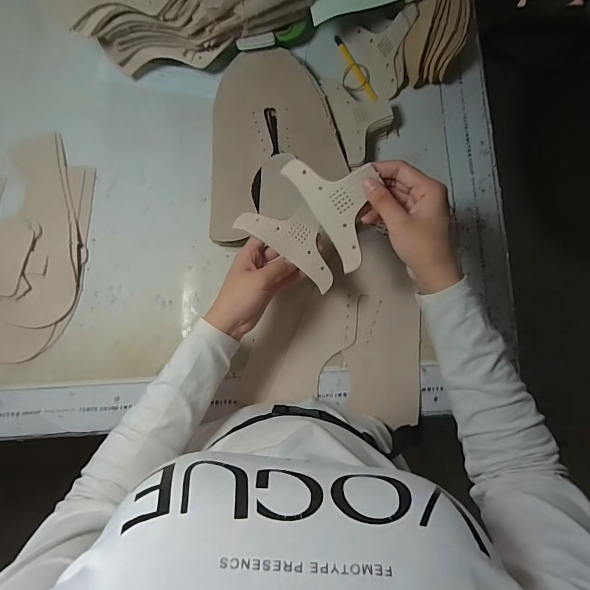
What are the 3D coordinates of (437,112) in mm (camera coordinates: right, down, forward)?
(210, -269, 552)

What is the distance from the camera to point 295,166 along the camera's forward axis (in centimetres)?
37.1

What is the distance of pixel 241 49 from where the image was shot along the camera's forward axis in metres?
0.505

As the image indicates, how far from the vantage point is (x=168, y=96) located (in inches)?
21.49

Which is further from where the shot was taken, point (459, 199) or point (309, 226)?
point (459, 199)

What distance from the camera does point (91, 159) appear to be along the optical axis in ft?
1.749

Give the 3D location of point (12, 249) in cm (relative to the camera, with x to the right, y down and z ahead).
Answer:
(-36.6, -5.9, 48.5)

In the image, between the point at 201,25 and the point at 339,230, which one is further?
the point at 201,25

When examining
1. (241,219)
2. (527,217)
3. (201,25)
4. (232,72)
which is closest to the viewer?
(241,219)

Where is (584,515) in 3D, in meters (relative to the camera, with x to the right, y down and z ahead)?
(0.222, 0.169, 0.287)

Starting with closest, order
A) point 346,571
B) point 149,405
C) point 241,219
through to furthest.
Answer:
point 346,571, point 149,405, point 241,219

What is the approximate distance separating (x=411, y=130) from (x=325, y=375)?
1.236 feet

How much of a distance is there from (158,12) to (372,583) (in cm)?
56.8

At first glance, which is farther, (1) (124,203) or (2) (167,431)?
(1) (124,203)

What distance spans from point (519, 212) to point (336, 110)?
5.763ft

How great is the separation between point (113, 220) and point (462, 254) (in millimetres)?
493

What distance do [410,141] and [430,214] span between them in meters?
0.278

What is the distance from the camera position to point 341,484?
0.733 feet

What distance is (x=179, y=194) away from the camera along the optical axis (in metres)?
0.533

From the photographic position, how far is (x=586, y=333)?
145.5cm

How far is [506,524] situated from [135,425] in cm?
33.1

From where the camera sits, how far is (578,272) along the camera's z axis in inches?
60.82

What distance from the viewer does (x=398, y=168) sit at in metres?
0.339
